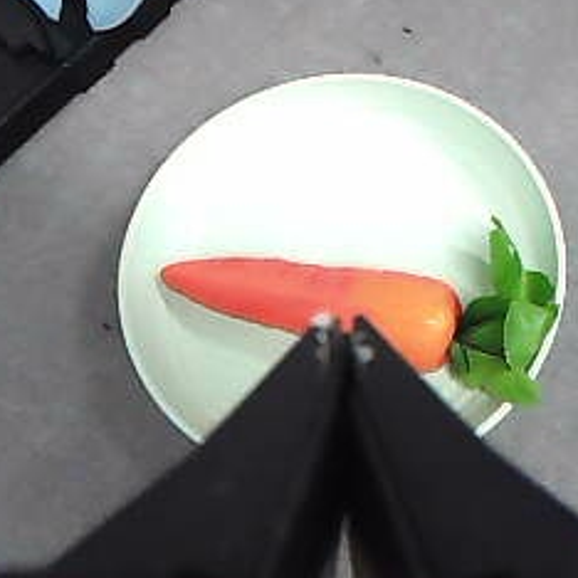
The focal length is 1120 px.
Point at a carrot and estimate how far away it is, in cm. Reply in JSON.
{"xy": [277, 292], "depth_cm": 50.0}
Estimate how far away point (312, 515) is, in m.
0.10
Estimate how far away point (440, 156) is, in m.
0.55
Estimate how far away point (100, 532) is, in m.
0.08
